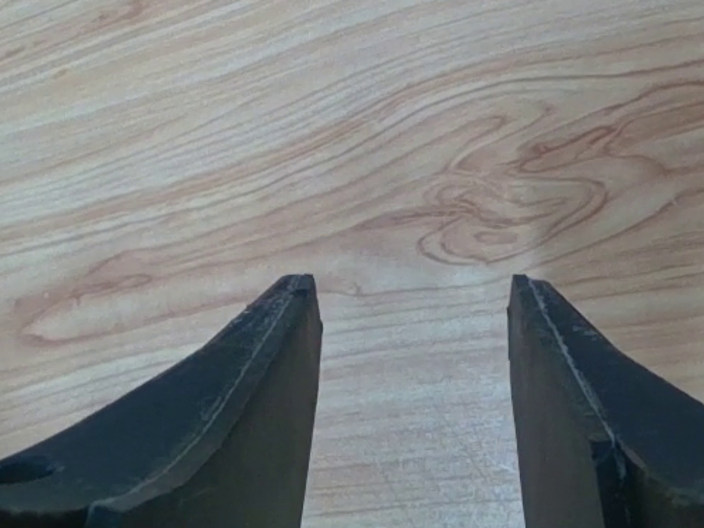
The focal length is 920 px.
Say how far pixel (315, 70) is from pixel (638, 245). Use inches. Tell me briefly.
A string stretched from pixel (315, 70) to pixel (638, 245) would measure 3.6 inches.

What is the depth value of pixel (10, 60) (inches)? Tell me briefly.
Measured from the camera, pixel (10, 60) is 10.9 inches away.

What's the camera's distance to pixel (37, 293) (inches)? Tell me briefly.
Looking through the camera, pixel (37, 293) is about 10.7 inches away.

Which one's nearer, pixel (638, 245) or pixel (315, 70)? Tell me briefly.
Between pixel (638, 245) and pixel (315, 70), the lens is nearest to pixel (638, 245).

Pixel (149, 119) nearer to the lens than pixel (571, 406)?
Nope.

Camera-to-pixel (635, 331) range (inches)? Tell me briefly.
The camera is separated from pixel (635, 331) by 7.8 inches.

